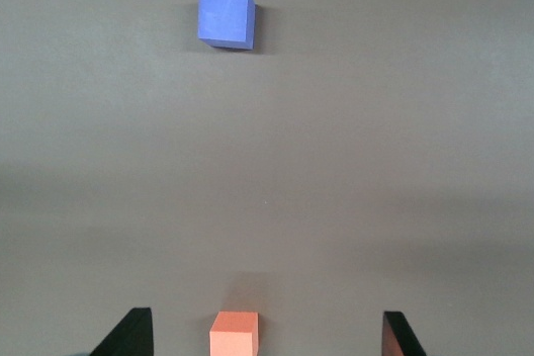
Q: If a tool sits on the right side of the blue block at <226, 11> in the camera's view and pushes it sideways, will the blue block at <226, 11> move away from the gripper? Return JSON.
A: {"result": "yes"}
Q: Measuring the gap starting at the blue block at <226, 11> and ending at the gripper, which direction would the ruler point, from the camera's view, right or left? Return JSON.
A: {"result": "right"}
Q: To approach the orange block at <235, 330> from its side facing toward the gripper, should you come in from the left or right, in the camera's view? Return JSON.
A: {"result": "right"}
